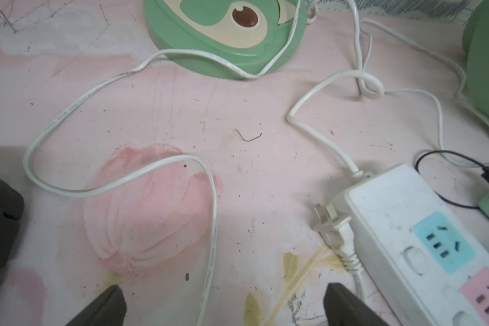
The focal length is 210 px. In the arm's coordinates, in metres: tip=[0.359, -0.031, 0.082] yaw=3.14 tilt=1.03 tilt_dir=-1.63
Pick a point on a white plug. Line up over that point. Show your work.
White plug: pixel (332, 228)
Where the gripper would land: (219, 304)
Offset right in the picture ≈ 0.089 m
Offset up in the picture ≈ 0.049 m
Picture right, in the arm's axes = (cos(yaw), sin(yaw)) = (cos(3.14), sin(3.14)) = (-1.000, 0.002)
Picture up, in the arm's axes = (-sin(yaw), cos(yaw)) = (-0.002, -1.000)
Move = offset right · picture right + offset up · picture up = 0.089 · (-1.000, 0.002) + 0.049 · (-0.002, -1.000) = (-0.089, -0.049) m
Target = tip + move = (0.359, -0.031) + (-0.089, -0.049) = (0.270, -0.080) m
Length of the move = √((-0.089)² + (-0.049)²) = 0.102 m
Already lined up (within 0.02 m)? 0.102 ≥ 0.02, so no
